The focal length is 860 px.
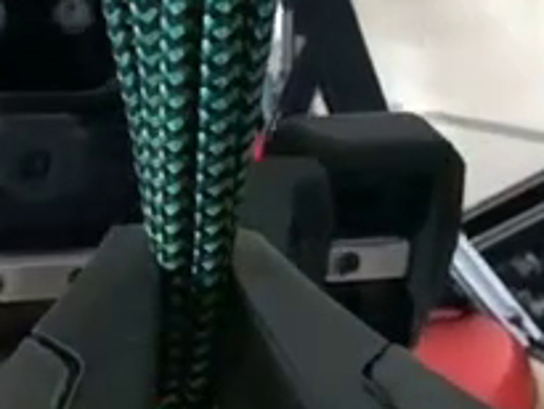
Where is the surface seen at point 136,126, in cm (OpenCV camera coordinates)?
(-1.4, -0.8, 8.9)

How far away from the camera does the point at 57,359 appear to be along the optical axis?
0.231ft

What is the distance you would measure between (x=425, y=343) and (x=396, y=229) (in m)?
0.459

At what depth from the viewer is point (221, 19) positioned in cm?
7.9

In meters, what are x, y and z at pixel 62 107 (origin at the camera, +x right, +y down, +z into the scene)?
(-0.047, -0.021, 0.186)

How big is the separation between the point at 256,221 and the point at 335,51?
1.663ft

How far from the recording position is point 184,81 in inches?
3.26

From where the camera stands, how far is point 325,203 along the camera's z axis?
0.175 metres

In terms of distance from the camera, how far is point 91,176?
0.603 ft

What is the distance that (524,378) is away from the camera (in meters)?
0.588

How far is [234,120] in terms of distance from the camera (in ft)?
0.280

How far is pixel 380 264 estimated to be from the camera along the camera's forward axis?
0.652 feet

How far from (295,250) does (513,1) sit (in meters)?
4.699

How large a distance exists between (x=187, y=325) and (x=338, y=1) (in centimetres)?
58.0

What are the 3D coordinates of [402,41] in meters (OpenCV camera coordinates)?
(0.661, -0.865, 4.664)

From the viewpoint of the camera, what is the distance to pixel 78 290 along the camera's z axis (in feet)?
0.281

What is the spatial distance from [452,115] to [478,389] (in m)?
3.035

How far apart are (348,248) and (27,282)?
69 millimetres
